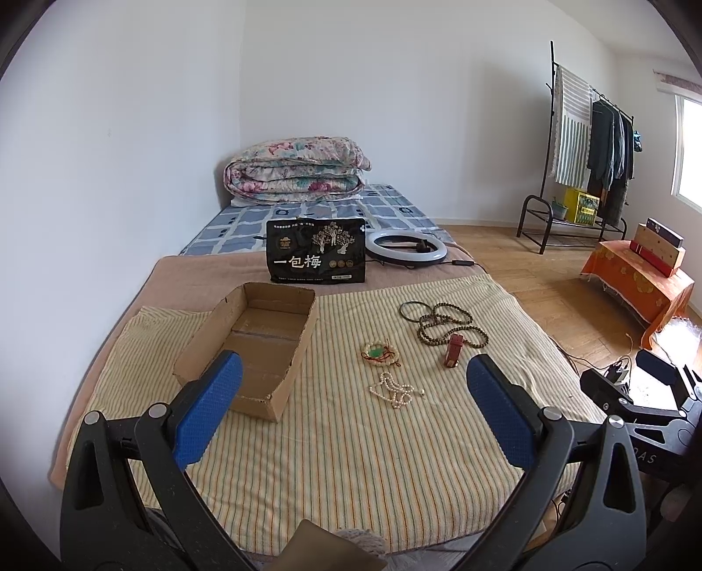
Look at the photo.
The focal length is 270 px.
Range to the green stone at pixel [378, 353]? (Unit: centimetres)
45.3 centimeters.
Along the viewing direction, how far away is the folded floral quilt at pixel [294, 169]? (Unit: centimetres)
125.6 centimeters.
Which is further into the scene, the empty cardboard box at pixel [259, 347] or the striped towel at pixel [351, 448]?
The empty cardboard box.
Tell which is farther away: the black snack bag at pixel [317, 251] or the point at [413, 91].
The point at [413, 91].
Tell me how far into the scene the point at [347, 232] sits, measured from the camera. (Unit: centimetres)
62.3 centimeters.
